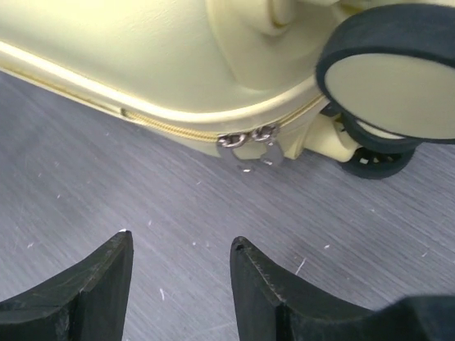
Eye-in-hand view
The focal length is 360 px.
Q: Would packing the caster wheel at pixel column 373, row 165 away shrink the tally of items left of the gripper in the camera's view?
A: No.
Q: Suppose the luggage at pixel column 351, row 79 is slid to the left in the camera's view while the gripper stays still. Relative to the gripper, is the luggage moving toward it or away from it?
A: Toward it.
